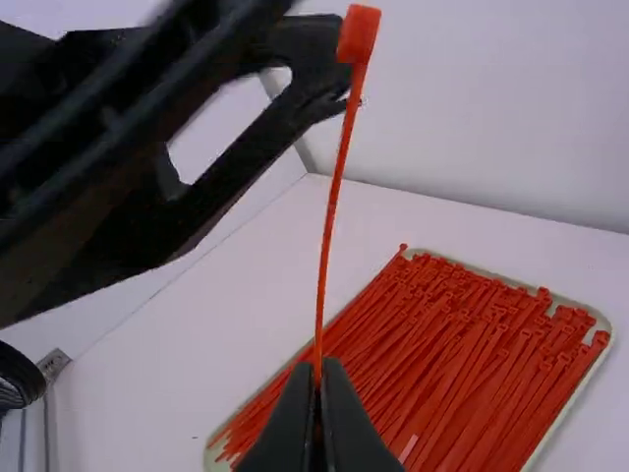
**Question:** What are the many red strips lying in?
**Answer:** A shallow, pale tray.

**Question:** Pick the farther one: the surface at (314, 93) or the surface at (587, 131).
**Answer:** surface at (587, 131)

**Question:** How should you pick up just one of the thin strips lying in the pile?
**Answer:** Grip one by its head and lift gently.

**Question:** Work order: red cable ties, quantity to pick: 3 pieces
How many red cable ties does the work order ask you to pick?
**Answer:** 3 pieces

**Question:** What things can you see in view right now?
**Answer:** I can see a shallow tray of red cable ties, another red tie held up close, a pale surface and parts of a black gripper.

**Question:** The tray located at (601, 324) — depth? [m] Just the number.
**Answer:** 0.353

